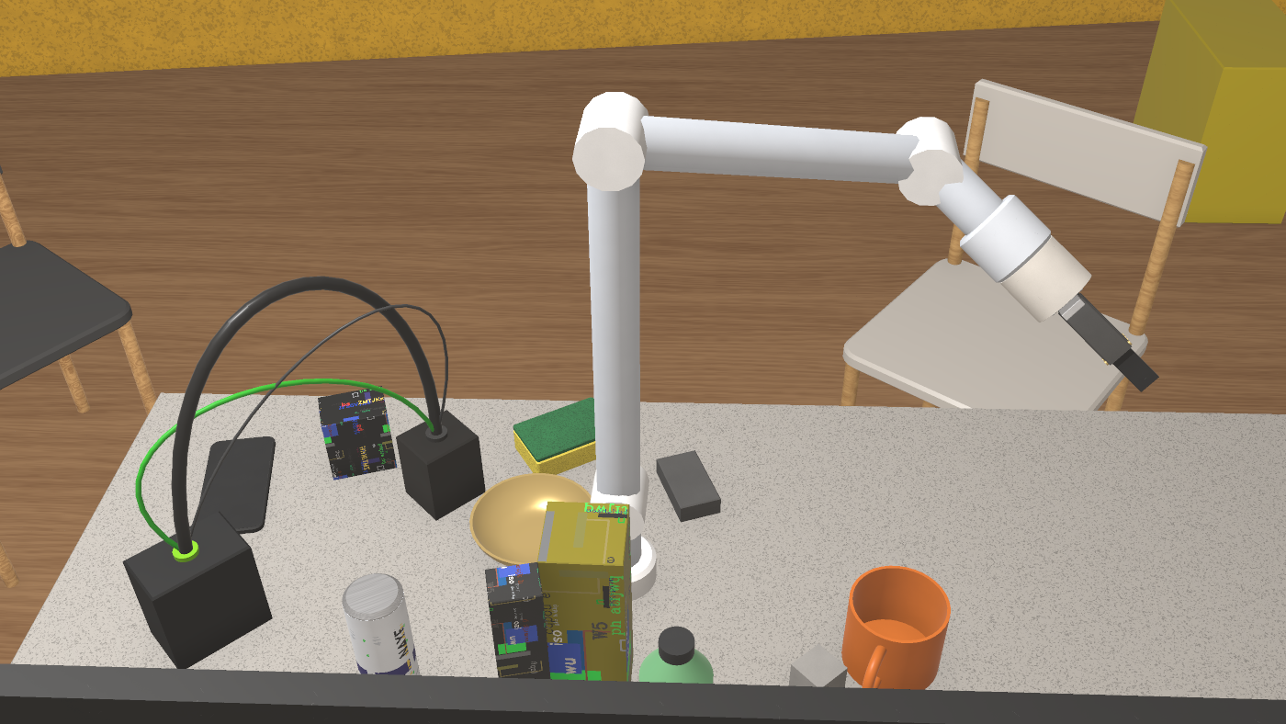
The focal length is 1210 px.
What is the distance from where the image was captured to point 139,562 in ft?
3.69

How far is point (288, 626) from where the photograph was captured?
1200 millimetres

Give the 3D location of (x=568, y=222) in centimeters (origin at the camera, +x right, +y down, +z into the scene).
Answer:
(-21.4, -39.9, 347.6)

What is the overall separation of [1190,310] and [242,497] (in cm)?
257.8

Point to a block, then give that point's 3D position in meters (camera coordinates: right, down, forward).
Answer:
(688, 486), at (0.049, 0.135, 1.316)

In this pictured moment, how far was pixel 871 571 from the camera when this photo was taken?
114.4 centimetres

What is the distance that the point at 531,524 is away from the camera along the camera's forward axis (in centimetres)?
130.0

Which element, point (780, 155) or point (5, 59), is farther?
point (5, 59)

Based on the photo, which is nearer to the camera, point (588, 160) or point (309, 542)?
point (588, 160)

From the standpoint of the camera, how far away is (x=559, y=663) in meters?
1.07

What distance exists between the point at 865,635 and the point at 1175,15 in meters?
2.99

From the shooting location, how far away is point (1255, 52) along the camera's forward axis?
3217 millimetres

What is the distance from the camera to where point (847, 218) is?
348.0cm

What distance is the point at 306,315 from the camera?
3.13 m

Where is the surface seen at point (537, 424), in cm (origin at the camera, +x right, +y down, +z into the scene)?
(-12.0, 7.1, 138.1)

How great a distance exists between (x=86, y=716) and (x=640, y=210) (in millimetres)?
2976

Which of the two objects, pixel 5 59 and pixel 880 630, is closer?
pixel 880 630

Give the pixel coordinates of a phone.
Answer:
[240, 482]

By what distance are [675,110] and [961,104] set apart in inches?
37.43
